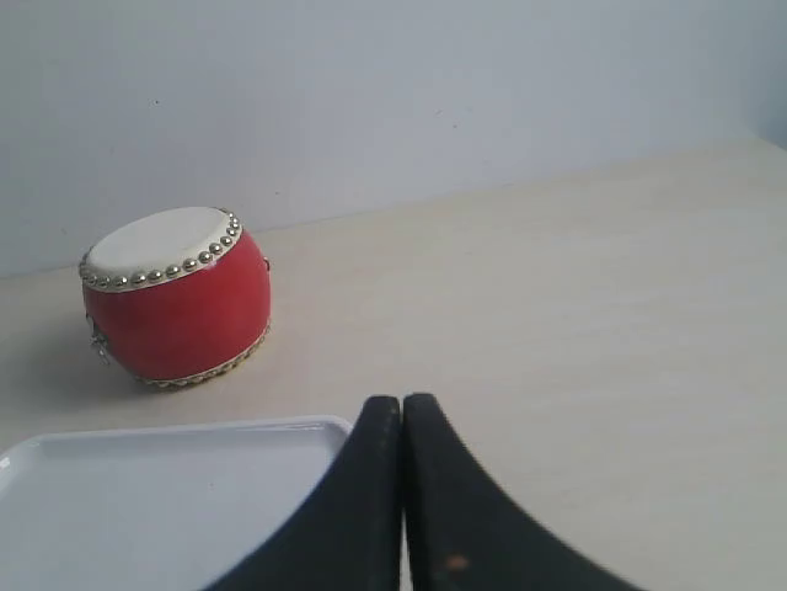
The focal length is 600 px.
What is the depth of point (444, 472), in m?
0.087
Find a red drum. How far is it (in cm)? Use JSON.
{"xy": [177, 297], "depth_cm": 42.4}
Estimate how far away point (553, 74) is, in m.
0.636
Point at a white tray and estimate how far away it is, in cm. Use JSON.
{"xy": [148, 505], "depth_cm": 36.4}
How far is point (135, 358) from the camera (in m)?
0.448
